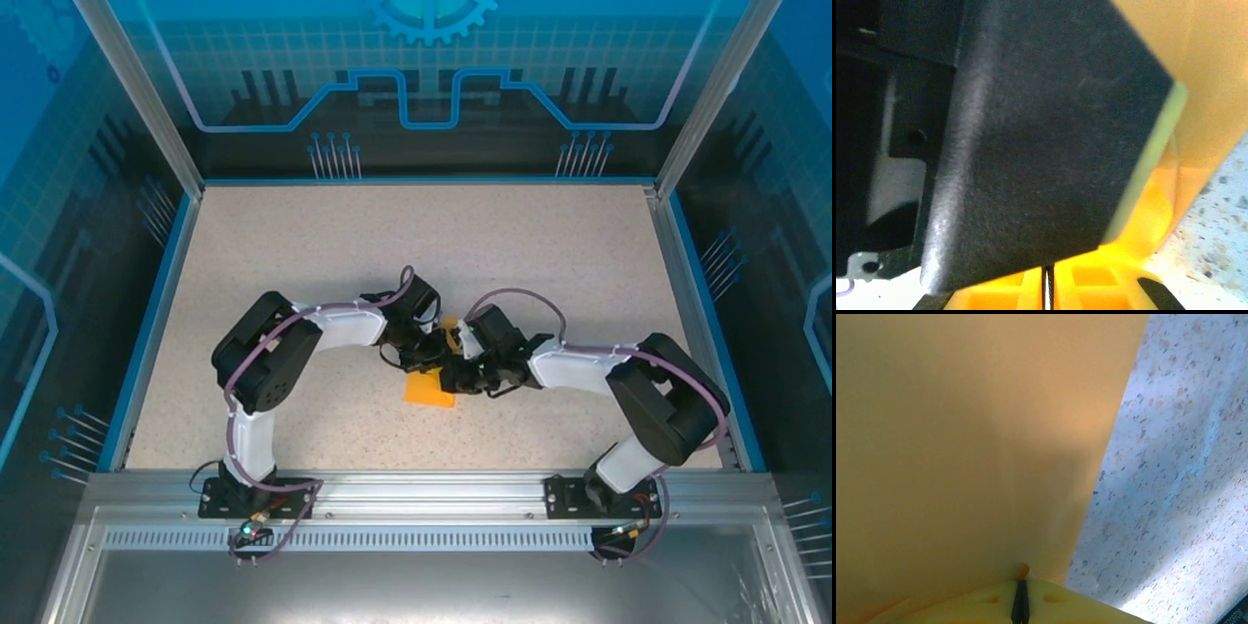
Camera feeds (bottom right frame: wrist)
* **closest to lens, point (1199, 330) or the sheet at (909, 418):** The sheet at (909, 418).
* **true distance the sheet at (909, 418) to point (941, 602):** 4.3 centimeters.
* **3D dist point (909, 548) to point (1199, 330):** 9.0 centimeters.
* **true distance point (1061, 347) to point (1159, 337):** 3.1 centimeters.
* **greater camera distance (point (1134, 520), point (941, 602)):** Point (1134, 520).
